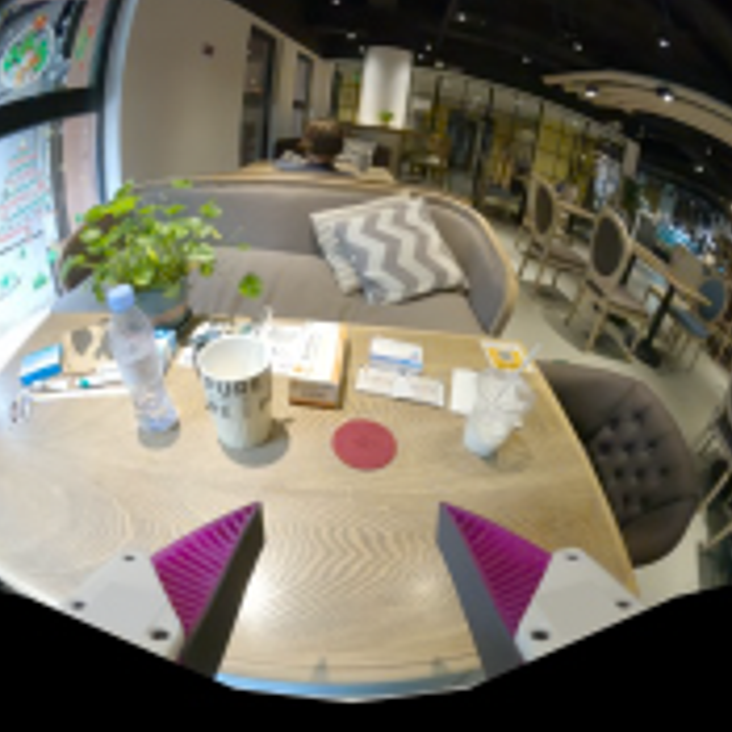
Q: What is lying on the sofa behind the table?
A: A pillow with a grey and white zigzag pattern is lying on the sofa.
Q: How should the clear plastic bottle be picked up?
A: Grip its sides gently, keeping it upright.
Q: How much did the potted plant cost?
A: The photo can't show what the plant cost.
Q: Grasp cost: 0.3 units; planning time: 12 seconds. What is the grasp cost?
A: The grasp cost is 0.3 units.
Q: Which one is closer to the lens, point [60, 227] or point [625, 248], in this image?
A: point [60, 227]
